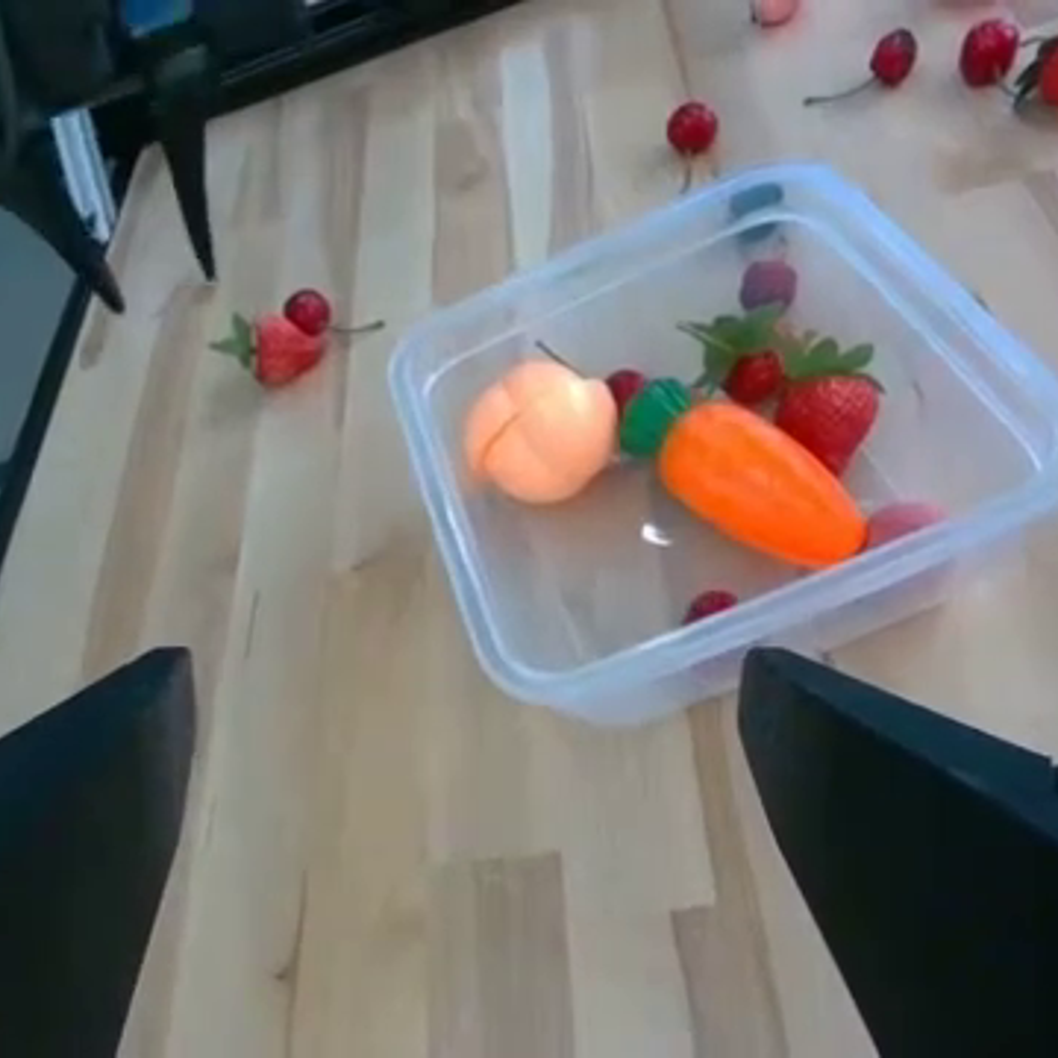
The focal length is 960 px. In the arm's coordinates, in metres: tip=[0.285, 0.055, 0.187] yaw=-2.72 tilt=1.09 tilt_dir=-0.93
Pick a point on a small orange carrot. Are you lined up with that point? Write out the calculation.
Small orange carrot: pixel (759, 486)
Where the gripper would land if it went straight down: (733, 1037)
Error right in the picture ≈ 0.044 m
Error up in the picture ≈ 0.145 m
Picture right, in the arm's axes = (cos(yaw), sin(yaw)) = (cos(-2.72), sin(-2.72)) = (-0.912, -0.409)
Picture up, in the arm's axes = (-sin(yaw), cos(yaw)) = (0.409, -0.912)
Move = error right × picture right + error up × picture up = 0.044 × (-0.912, -0.409) + 0.145 × (0.409, -0.912) = (0.019, -0.150) m
Goal = tip + move = (0.285, 0.055) + (0.019, -0.150) = (0.304, -0.095) m
Length of the move = √(0.019² + (-0.150)²) = 0.151 m
Lined up (within 0.02 m)? 0.151 ≥ 0.02, so no
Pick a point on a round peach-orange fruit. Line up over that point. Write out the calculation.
Round peach-orange fruit: pixel (542, 430)
Where the gripper would land if it went straight down: (733, 1037)
Error right in the picture ≈ -0.019 m
Error up in the picture ≈ 0.185 m
Picture right, in the arm's axes = (cos(yaw), sin(yaw)) = (cos(-2.72), sin(-2.72)) = (-0.912, -0.409)
Picture up, in the arm's axes = (-sin(yaw), cos(yaw)) = (0.409, -0.912)
Move = error right × picture right + error up × picture up = -0.019 × (-0.912, -0.409) + 0.185 × (0.409, -0.912) = (0.093, -0.161) m
Goal = tip + move = (0.285, 0.055) + (0.093, -0.161) = (0.378, -0.106) m
Length of the move = √(0.093² + (-0.161)²) = 0.186 m
Lined up before the move (within 0.02 m)? 0.186 ≥ 0.02, so no
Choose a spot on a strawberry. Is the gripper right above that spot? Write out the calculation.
Strawberry: pixel (821, 398)
Where the gripper would land if it went straight down: (733, 1037)
Error right in the picture ≈ 0.072 m
Error up in the picture ≈ 0.179 m
Picture right, in the arm's axes = (cos(yaw), sin(yaw)) = (cos(-2.72), sin(-2.72)) = (-0.912, -0.409)
Picture up, in the arm's axes = (-sin(yaw), cos(yaw)) = (0.409, -0.912)
Move = error right × picture right + error up × picture up = 0.072 × (-0.912, -0.409) + 0.179 × (0.409, -0.912) = (0.008, -0.193) m
Goal = tip + move = (0.285, 0.055) + (0.008, -0.193) = (0.293, -0.138) m
Length of the move = √(0.008² + (-0.193)²) = 0.193 m
Lined up (within 0.02 m)? 0.193 ≥ 0.02, so no
